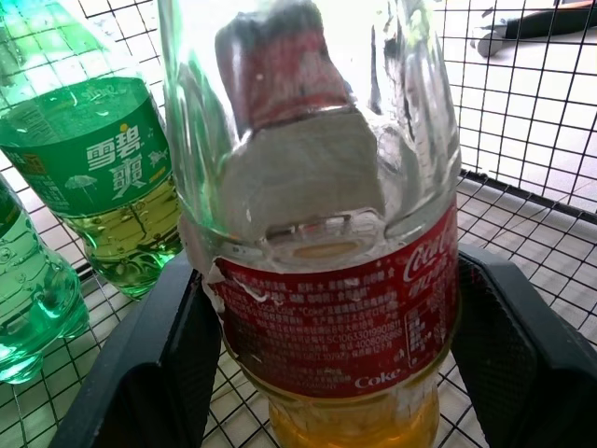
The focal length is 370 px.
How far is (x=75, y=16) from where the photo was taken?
0.431 ft

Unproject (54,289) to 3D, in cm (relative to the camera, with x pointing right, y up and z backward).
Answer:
(-11.1, -2.9, -16.6)

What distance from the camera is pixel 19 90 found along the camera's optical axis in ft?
0.400

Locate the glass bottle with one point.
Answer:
(327,308)

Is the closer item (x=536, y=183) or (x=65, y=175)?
(x=65, y=175)

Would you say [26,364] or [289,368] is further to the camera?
[26,364]

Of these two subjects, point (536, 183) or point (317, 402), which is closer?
point (317, 402)

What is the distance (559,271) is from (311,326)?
0.172 metres

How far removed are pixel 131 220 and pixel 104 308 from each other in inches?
2.94

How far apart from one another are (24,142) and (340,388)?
131mm

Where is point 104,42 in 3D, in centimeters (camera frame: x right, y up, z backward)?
(-7.3, 7.0, -13.8)

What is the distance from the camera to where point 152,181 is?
0.152 m

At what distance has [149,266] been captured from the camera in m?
0.173

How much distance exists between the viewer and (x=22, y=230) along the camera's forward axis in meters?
0.147

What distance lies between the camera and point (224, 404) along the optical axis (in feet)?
0.496

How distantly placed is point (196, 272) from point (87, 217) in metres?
0.095

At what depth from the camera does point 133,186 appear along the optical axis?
0.481ft

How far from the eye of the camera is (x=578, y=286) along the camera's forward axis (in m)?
0.169
